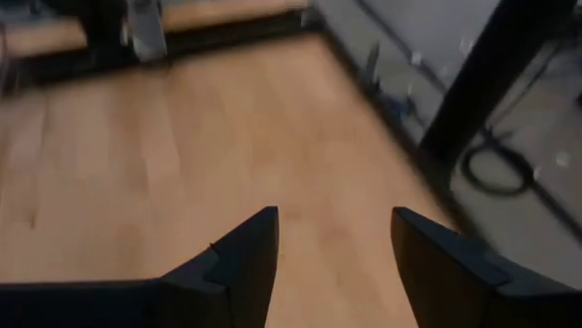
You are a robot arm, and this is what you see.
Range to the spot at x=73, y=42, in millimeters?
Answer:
Maybe 568 mm.
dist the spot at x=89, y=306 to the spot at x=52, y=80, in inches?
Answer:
About 24.3 in apart.
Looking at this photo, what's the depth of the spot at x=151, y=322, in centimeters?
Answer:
It's about 3.7 cm away.
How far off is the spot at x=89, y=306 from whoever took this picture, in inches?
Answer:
Estimated at 1.4 in.
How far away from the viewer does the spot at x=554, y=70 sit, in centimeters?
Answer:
Maybe 181.3 cm.
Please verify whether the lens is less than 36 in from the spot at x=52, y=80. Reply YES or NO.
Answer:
YES
